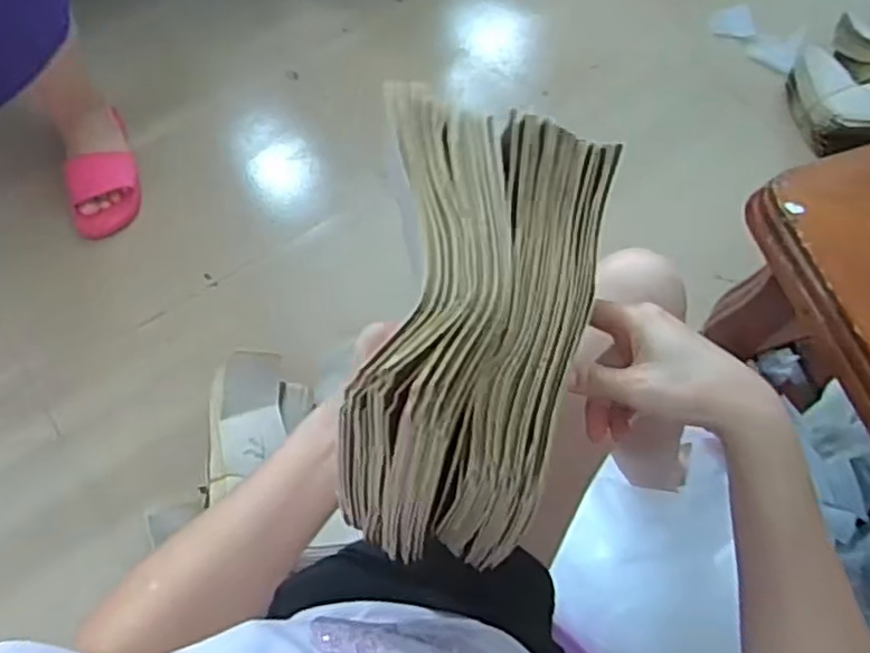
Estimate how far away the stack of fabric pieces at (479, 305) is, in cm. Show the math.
Edge pixels: (489, 114), (405, 562)
True size ≈ 26.2 cm
Apparent size = sqrt((489 - 405)^2 + (562 - 114)^2) = 456 px
Focal length ≈ 740 px
Distance from the camera = focal length * true size / apparent size = 740 * 26.2 / 456 = 42.5 cm
